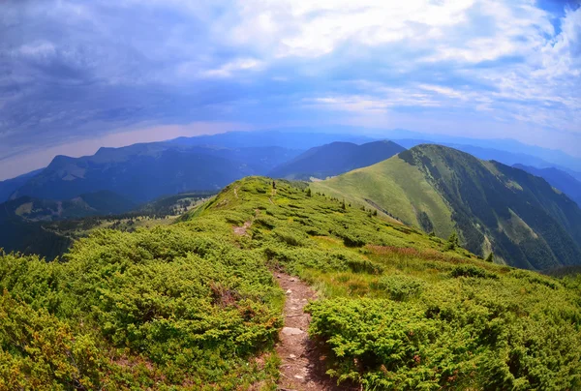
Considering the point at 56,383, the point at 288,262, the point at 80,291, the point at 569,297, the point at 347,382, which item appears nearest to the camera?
the point at 56,383

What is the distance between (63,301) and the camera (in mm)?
10359

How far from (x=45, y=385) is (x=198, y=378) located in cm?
349

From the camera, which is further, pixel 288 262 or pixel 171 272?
pixel 288 262

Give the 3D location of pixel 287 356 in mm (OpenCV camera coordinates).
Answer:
(-112, 5323, 9922)

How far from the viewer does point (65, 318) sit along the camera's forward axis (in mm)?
9727

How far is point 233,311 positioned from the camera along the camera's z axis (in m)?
10.7

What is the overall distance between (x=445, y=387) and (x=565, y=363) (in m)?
3.87

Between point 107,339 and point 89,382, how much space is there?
96.6 inches

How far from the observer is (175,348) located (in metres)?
9.16

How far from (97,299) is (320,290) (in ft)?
30.7

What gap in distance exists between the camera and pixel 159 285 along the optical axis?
11.7 m

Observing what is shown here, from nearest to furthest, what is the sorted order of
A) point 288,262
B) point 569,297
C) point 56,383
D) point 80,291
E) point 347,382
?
point 56,383
point 347,382
point 80,291
point 569,297
point 288,262

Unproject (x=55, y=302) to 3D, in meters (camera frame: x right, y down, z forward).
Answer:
(-8.03, 3.66, 10.28)

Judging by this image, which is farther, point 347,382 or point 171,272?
point 171,272

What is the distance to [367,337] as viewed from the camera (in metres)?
8.79

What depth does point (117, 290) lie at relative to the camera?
1138 cm

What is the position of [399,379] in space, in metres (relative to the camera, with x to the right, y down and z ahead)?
(2.74, 4.64, 7.55)

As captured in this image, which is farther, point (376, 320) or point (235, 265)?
point (235, 265)

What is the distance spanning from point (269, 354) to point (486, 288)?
10558 mm

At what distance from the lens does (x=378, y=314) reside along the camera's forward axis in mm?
9914

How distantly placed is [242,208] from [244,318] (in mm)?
41010

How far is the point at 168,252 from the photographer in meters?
16.1
